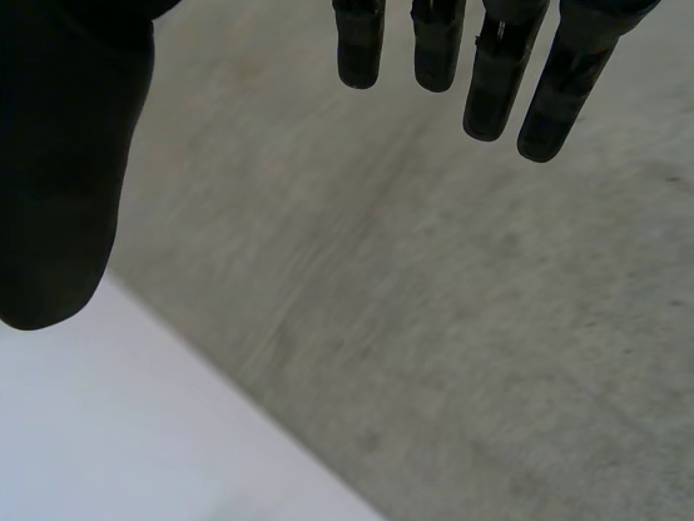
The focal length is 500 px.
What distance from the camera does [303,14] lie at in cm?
73.0

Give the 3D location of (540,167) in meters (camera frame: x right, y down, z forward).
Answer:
(0.246, -0.119, 0.629)

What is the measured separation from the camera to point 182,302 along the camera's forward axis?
766mm

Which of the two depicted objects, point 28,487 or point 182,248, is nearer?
point 28,487

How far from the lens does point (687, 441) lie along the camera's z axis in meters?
0.568

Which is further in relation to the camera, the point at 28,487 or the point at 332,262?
the point at 332,262

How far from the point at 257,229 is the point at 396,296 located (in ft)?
0.755

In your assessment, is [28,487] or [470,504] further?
[470,504]

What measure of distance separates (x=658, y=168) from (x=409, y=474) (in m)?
0.494

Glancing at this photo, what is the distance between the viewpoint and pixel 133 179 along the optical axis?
0.802 meters

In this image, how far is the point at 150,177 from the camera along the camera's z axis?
79.3cm

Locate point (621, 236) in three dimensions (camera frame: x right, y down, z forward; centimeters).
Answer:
(33.2, -3.0, 59.8)

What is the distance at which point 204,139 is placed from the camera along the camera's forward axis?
768 millimetres

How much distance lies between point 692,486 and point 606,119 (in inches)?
17.38

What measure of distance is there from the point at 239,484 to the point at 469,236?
0.411 m

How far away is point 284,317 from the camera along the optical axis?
716 millimetres

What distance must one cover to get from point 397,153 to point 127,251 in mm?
464

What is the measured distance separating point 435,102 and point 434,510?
1.784ft

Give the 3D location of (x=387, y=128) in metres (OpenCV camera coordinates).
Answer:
(0.056, -0.184, 0.687)

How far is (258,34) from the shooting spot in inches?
29.51

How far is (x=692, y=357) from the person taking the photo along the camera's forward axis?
57.1cm
